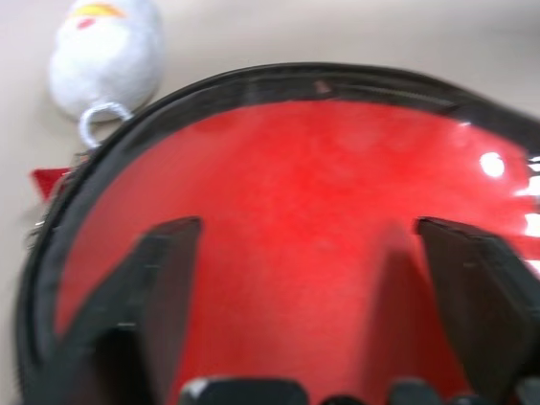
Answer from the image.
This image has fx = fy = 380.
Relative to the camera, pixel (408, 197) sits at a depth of 119 millimetres.
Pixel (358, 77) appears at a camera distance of 149 millimetres.
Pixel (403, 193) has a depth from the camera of 120 millimetres.
